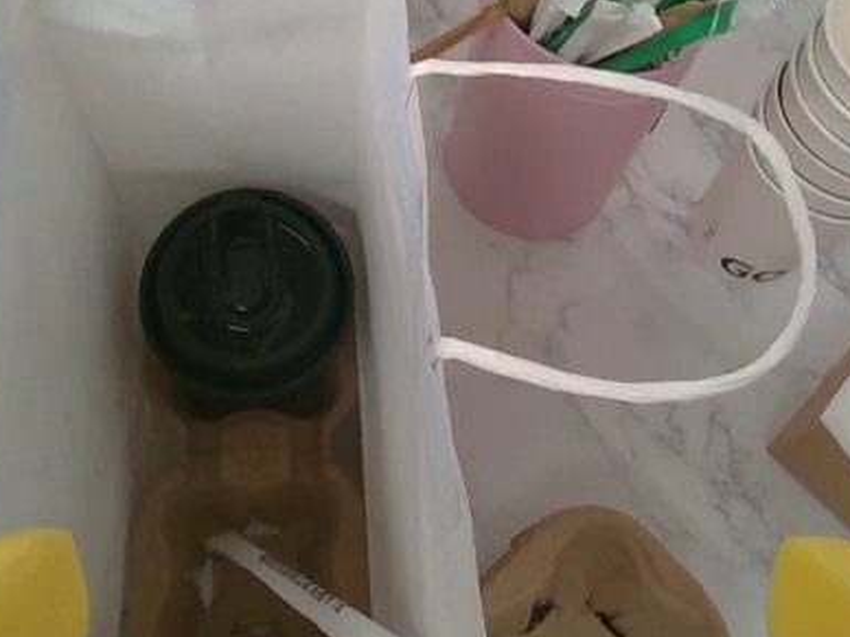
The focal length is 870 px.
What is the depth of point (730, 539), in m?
0.453
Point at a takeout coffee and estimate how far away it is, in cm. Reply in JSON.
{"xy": [246, 292], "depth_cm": 34.6}
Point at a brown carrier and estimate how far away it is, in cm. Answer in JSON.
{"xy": [246, 583], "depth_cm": 41.3}
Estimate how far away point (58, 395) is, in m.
0.297
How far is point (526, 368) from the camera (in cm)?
18.5
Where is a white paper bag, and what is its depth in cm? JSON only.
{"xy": [171, 18], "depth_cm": 28.0}
